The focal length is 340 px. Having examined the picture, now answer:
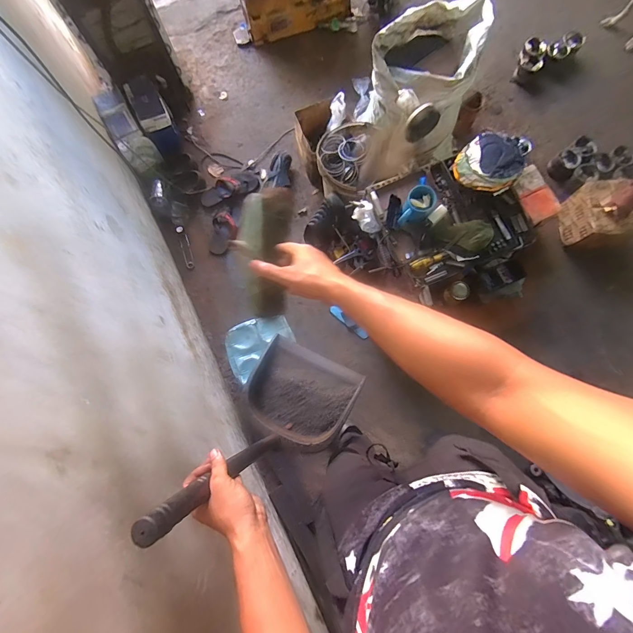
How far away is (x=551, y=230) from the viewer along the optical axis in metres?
1.418

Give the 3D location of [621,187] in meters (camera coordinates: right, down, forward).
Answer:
(1.112, -0.470, 1.246)

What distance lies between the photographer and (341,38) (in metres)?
1.648

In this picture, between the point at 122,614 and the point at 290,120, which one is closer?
the point at 122,614

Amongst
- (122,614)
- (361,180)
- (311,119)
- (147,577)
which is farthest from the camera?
(311,119)

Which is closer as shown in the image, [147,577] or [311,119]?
[147,577]

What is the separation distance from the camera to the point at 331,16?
164.7 centimetres

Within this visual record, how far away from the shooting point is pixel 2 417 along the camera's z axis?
0.406m

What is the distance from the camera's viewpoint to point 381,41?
3.362ft

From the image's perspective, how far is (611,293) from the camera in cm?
139.5

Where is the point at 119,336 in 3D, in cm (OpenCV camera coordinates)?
(-42.8, 4.4, 74.4)

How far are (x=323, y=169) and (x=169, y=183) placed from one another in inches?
26.46

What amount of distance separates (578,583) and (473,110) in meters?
1.644

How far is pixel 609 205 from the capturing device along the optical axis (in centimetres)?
124.4

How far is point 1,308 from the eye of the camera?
47.3 centimetres

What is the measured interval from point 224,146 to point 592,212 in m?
1.521

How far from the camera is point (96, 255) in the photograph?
32.06 inches

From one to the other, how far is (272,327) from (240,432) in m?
0.407

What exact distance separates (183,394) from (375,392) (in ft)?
2.299

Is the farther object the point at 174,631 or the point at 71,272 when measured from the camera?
the point at 71,272

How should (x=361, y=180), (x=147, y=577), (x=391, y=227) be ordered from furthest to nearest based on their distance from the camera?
(x=361, y=180) → (x=391, y=227) → (x=147, y=577)

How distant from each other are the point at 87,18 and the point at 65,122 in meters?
0.587

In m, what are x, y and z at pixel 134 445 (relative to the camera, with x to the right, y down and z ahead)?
(-0.331, 0.235, 0.624)
